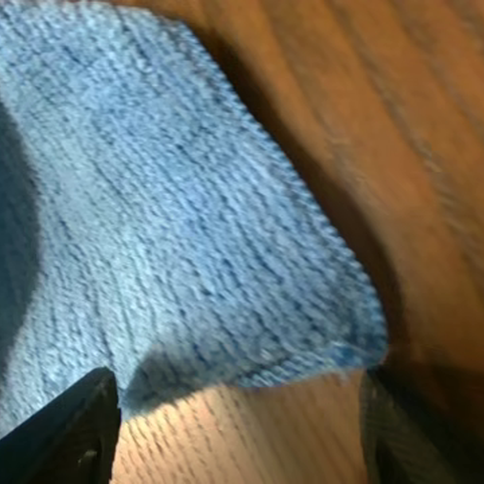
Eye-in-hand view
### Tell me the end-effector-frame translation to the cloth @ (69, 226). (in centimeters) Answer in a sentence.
Using the gripper's own axes, the move from the fingertips to the cloth @ (69, 226) is 5.0 centimeters left, 2.0 centimeters up and 4.9 centimeters forward.

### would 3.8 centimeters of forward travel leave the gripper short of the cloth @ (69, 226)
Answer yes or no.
Yes

